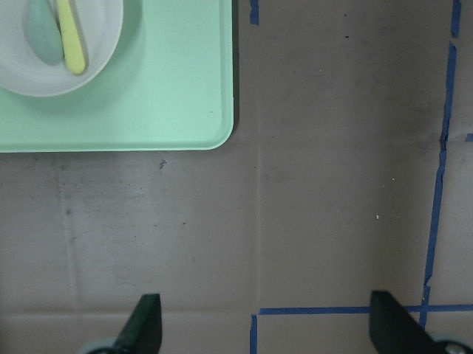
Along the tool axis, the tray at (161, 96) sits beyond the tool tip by 26.3 cm.
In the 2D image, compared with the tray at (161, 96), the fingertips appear lower.
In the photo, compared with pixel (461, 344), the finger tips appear higher.
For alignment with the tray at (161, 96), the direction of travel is left.
